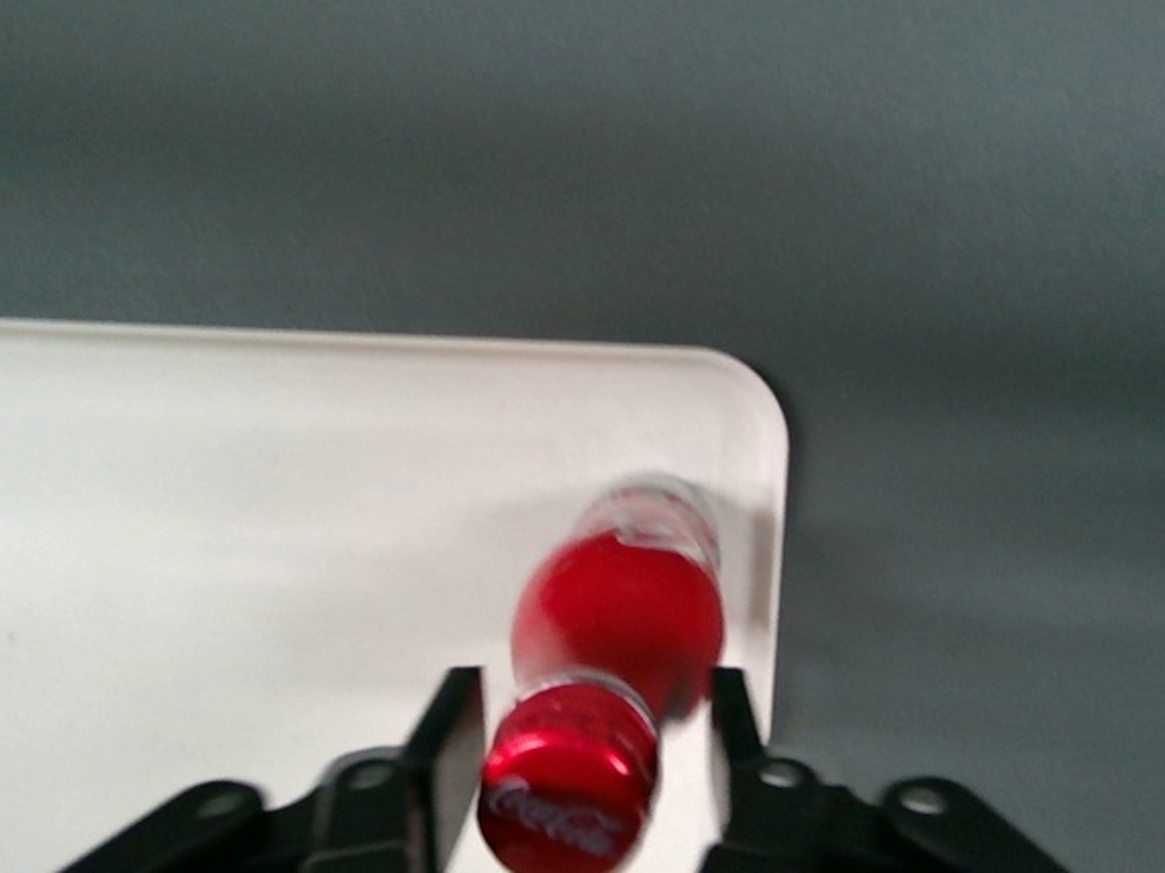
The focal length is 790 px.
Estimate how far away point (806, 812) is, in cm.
9.8
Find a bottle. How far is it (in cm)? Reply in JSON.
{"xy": [617, 631], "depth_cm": 17.2}
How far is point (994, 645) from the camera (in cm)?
29.7
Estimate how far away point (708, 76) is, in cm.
28.1
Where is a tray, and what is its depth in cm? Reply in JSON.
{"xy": [245, 539], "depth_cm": 30.1}
